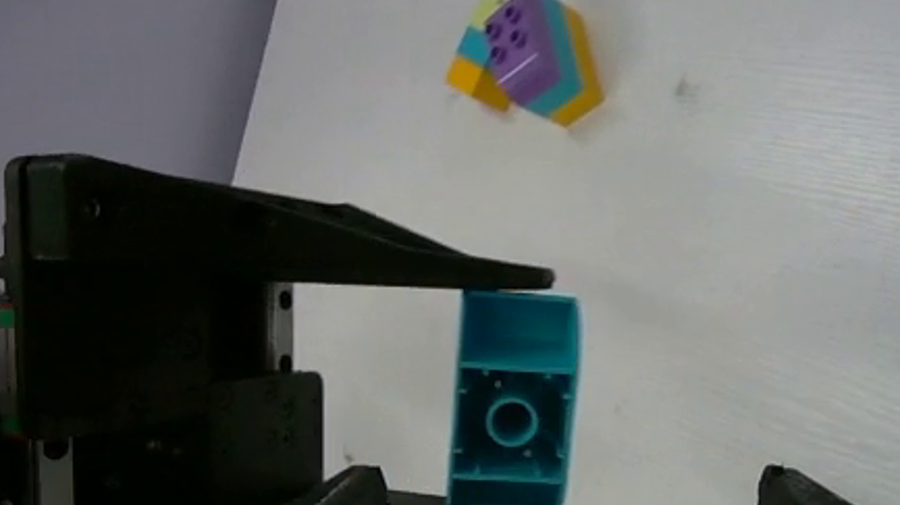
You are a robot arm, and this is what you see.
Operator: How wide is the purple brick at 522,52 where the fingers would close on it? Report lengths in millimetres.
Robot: about 33 millimetres
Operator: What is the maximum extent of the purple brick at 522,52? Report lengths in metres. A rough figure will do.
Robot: about 0.05 metres
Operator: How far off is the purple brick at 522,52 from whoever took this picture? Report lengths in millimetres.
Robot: about 447 millimetres
